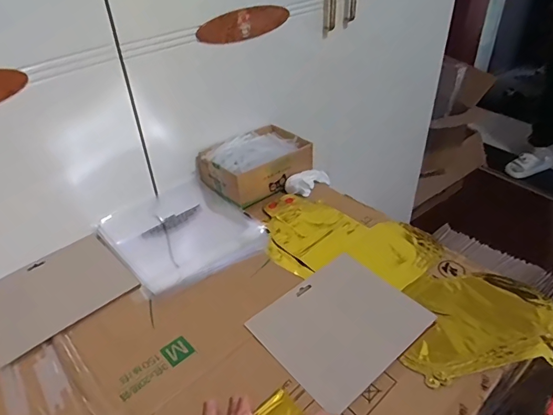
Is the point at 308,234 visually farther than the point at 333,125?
No

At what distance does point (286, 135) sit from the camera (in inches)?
34.33

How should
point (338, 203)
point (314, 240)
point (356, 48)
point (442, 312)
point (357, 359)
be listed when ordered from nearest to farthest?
point (357, 359)
point (442, 312)
point (314, 240)
point (338, 203)
point (356, 48)

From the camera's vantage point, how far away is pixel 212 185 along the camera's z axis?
79.0 cm

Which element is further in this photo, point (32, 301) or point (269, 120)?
point (269, 120)

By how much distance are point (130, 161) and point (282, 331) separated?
0.400m

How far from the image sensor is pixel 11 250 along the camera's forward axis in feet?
2.118

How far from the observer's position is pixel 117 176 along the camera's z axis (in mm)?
723

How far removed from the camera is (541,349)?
1.733ft

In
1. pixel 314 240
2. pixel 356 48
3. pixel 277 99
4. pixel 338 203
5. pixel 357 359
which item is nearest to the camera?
pixel 357 359

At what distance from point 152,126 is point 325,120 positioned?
0.779m

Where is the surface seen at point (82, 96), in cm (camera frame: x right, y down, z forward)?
(-29.7, -17.0, 64.0)

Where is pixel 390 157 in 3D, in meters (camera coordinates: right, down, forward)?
(0.403, -0.178, 1.482)

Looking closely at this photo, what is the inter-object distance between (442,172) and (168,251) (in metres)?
1.308

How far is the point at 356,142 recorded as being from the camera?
4.705 feet

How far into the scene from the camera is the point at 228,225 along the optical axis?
2.844 feet

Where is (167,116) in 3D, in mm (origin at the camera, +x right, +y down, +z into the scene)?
(-194, -162, 749)

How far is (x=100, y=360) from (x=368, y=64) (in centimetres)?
105.9

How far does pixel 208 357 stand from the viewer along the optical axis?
1.725 ft

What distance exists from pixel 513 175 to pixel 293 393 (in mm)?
2594

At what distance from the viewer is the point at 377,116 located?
1372 millimetres

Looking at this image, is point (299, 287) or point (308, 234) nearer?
point (299, 287)

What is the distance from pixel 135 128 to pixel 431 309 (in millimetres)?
538
